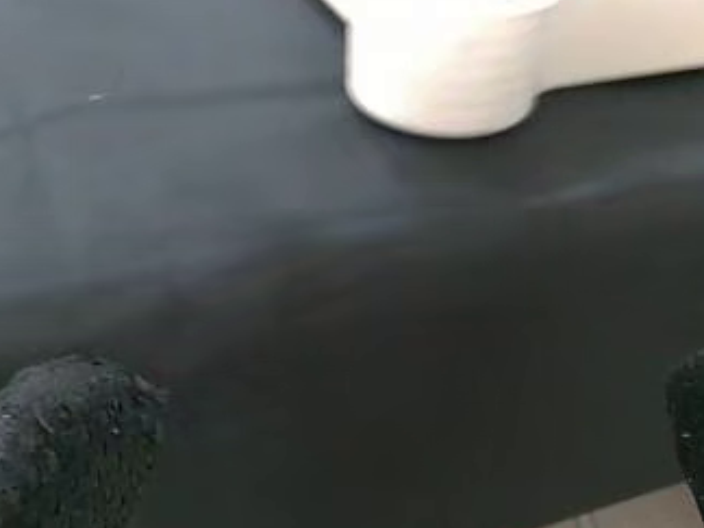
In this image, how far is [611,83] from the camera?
0.253m

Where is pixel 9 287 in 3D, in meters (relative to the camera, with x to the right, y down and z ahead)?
(-0.068, 0.005, 0.172)

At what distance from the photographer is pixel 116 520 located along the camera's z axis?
8.9cm

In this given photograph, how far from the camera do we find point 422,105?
220 mm

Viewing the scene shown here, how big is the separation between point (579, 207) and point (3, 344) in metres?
0.130

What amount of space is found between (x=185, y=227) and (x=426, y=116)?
0.068m

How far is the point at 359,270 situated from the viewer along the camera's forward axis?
7.63 inches

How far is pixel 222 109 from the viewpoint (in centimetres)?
22.9

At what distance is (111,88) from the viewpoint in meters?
0.236

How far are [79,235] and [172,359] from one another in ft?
0.109

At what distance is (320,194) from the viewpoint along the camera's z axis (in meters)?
0.203

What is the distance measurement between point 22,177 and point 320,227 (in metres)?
0.069

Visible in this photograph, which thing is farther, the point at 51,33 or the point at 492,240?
the point at 51,33

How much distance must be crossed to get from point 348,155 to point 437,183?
2.4 cm

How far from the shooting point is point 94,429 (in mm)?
84

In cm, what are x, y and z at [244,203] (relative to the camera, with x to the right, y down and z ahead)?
(-2.4, -1.4, 19.9)

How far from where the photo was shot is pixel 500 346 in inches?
8.48

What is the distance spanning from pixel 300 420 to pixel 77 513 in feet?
0.423

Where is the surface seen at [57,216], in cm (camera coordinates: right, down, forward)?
(-6.4, -1.0, 19.0)
